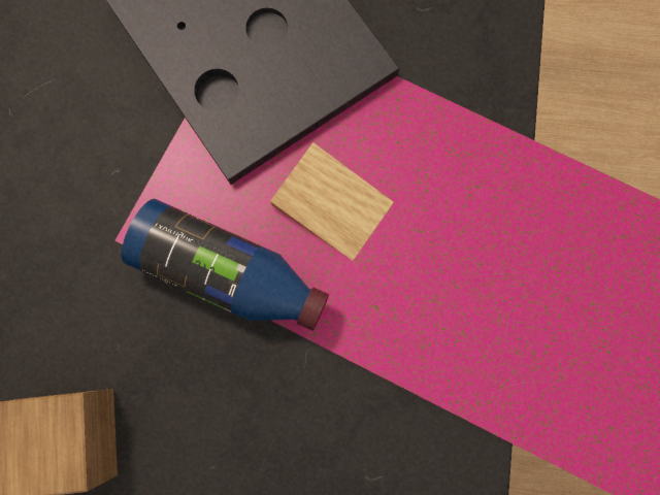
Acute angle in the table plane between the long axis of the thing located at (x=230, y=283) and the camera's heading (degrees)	64°
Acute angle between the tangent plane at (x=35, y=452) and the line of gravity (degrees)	90°
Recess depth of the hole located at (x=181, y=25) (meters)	0.007 metres
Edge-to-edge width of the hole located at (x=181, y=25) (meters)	0.007 metres
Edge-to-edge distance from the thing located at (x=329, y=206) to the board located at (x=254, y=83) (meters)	0.013 metres
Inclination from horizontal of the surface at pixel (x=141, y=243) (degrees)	21°
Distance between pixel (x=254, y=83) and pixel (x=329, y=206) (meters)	0.119 metres
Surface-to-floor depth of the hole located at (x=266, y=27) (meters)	0.008 metres
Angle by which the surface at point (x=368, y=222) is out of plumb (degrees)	79°
